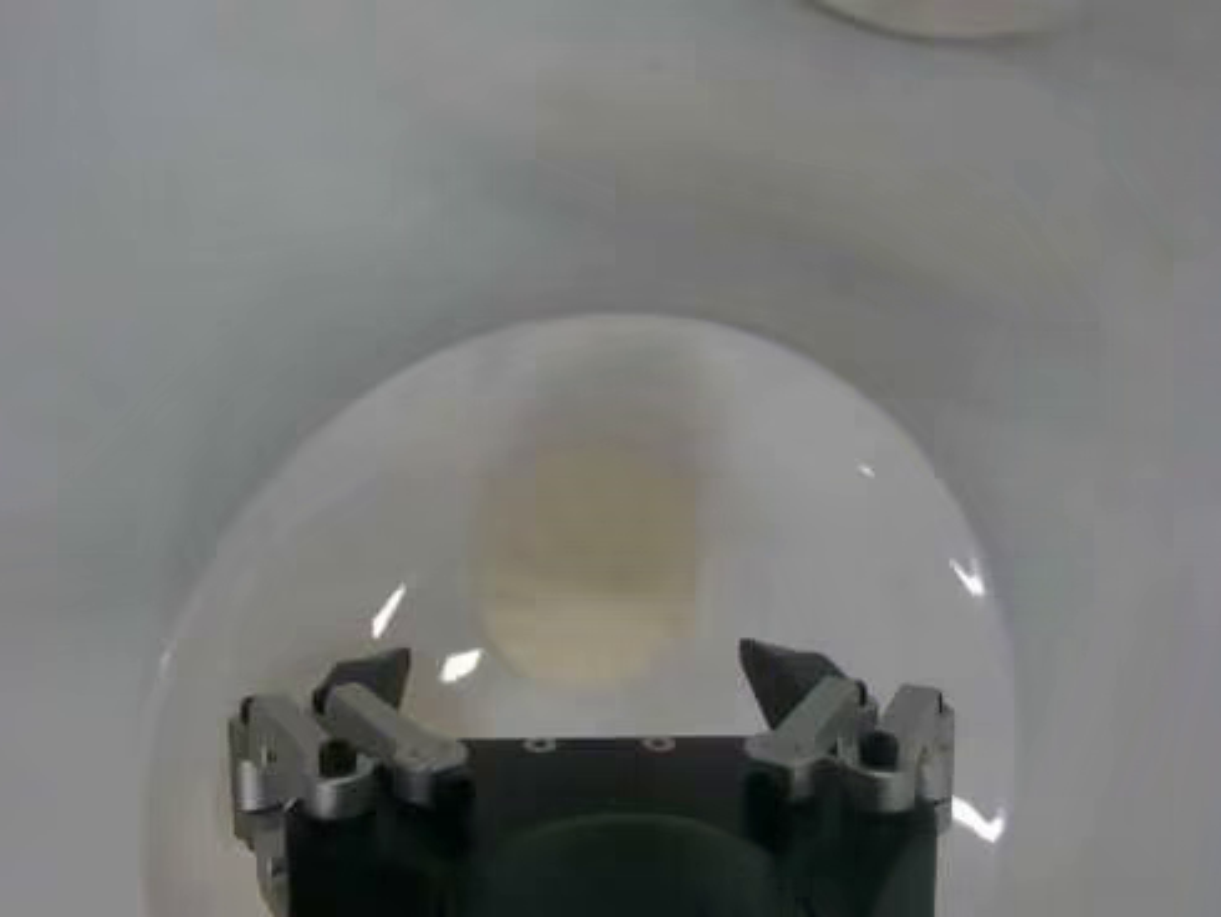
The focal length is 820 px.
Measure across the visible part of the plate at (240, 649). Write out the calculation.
Actual span ~ 29.1 cm
Opposite edges: (185, 616), (997, 616)
Span in the image = 997 - 185 = 812 px
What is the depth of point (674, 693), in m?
0.30
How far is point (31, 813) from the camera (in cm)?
25.7
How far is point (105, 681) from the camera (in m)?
0.26
